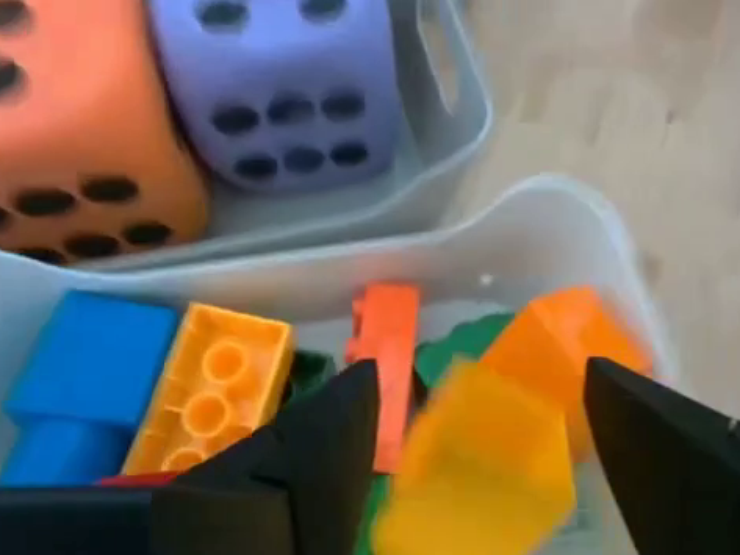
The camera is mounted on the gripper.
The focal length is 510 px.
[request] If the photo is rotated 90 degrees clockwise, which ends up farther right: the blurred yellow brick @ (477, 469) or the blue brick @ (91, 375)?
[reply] The blue brick.
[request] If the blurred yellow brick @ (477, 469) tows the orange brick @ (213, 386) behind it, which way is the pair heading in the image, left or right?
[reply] Right.
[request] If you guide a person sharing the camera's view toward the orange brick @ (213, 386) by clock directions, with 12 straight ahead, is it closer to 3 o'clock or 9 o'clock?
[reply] 9 o'clock.
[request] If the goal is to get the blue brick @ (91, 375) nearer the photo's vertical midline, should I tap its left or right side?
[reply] Left.
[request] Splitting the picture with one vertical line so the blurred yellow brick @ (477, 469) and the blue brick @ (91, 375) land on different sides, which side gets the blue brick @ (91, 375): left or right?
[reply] Left.
